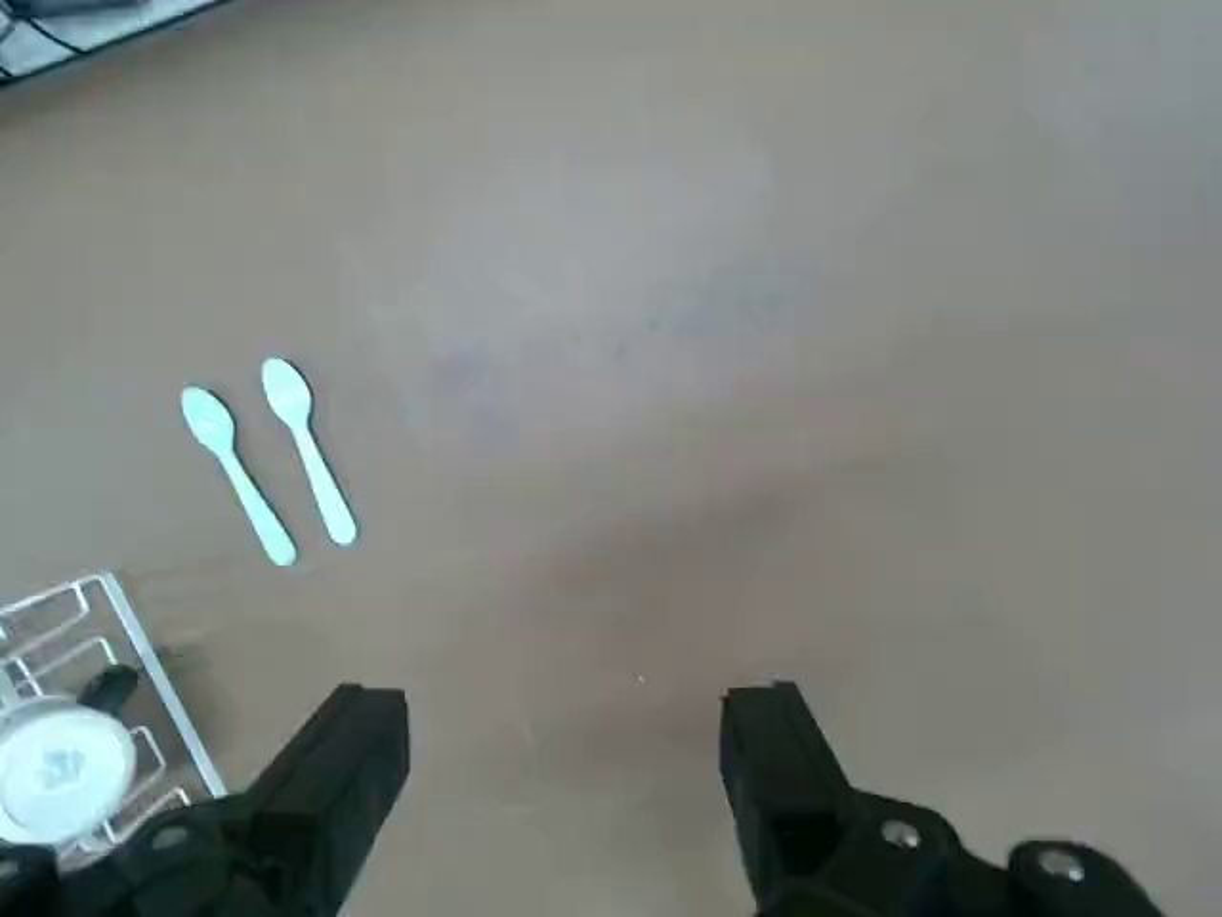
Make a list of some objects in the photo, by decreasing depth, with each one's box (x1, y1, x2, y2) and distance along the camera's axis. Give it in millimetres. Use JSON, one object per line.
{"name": "white wire dish rack", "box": [0, 573, 225, 869], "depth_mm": 624}
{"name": "light blue spoon", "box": [262, 357, 357, 544], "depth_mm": 586}
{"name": "light blue spoon", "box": [181, 386, 296, 565], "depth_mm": 585}
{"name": "white round lid", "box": [0, 707, 136, 846], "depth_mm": 515}

